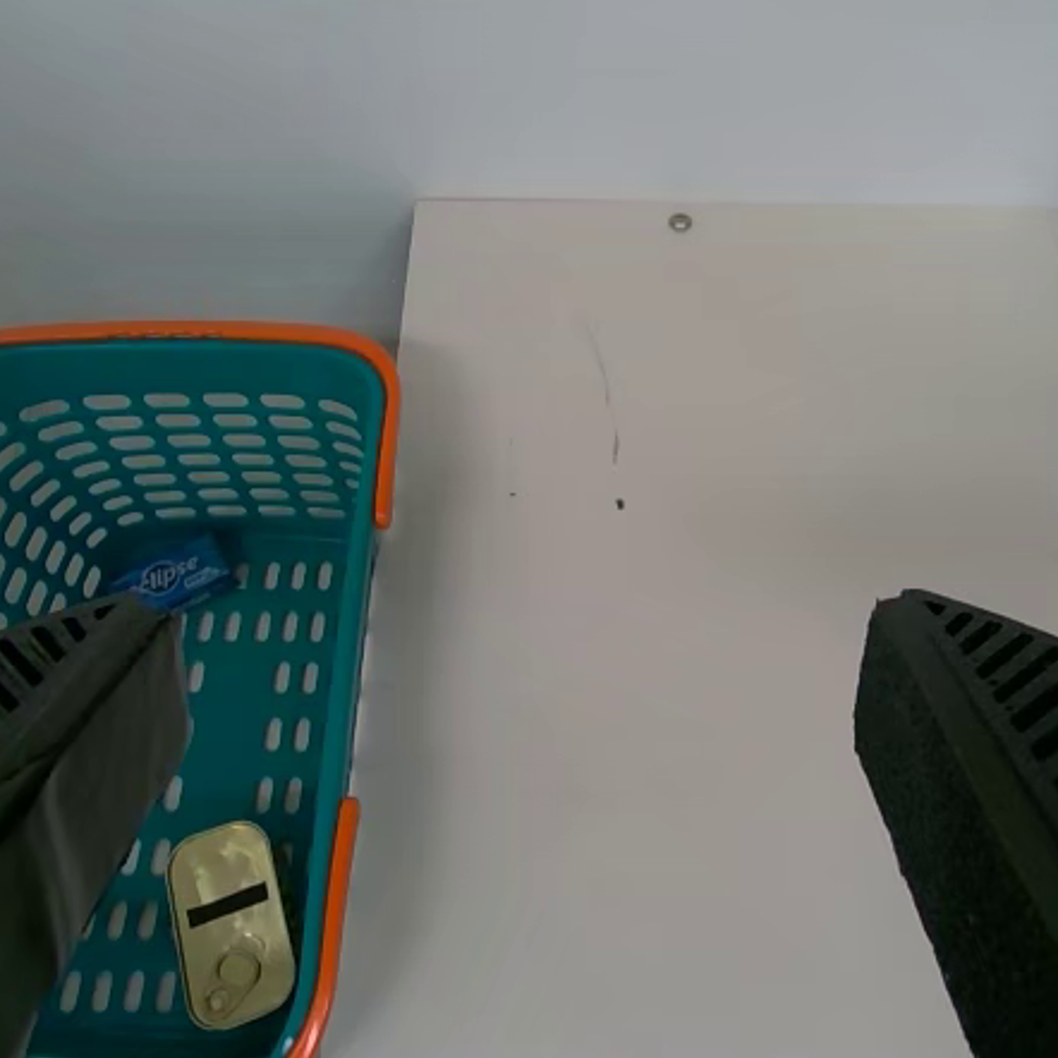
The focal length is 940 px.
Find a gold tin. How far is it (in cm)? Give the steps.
Pixel: (235, 925)
Endpoints: (213, 830), (247, 1023)
Size in the image = sqrt((247 - 213)^2 + (1023 - 830)^2) = 196 px
Actual size ≈ 9.9 cm
Distance = focal length * actual size / size in the image = 940 * 9.9 / 196 = 47.5 cm
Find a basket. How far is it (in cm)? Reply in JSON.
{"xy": [276, 695], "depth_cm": 59.4}
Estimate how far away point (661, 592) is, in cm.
48.1
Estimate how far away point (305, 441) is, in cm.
56.0
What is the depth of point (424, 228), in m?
0.59
